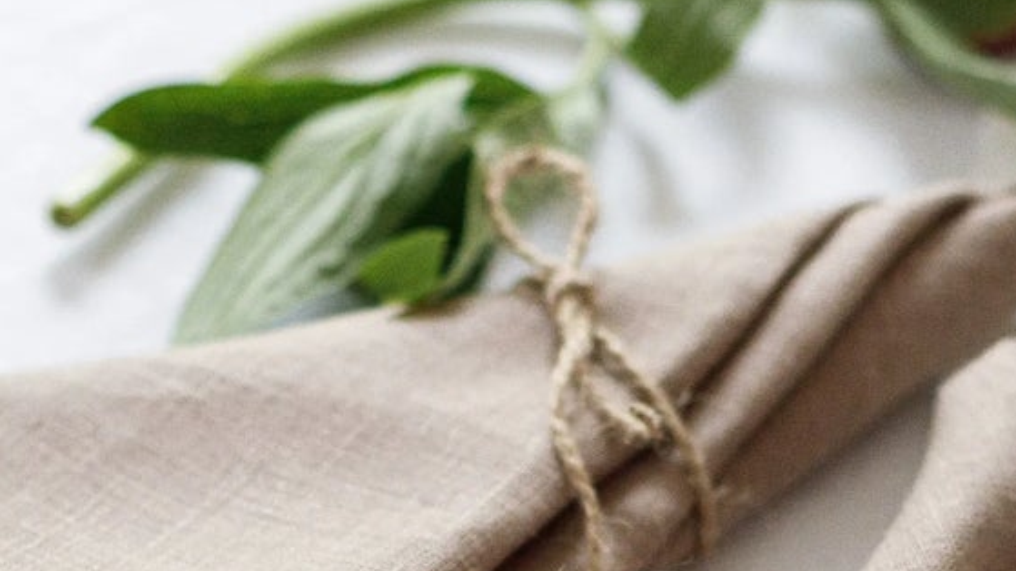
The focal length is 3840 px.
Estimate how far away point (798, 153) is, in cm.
56.9
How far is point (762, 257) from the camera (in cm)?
50.4
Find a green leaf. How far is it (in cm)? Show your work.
Position in the image: (329, 204)
Endpoints: (177, 340), (466, 77)
Apparent span = sqrt((466 - 177)^2 + (340 - 77)^2) = 391 px
Real span ≈ 5.3 cm
Distance = focal length * real span / apparent span = 3840 * 5.3 / 391 = 52.1 cm
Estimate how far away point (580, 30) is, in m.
0.585
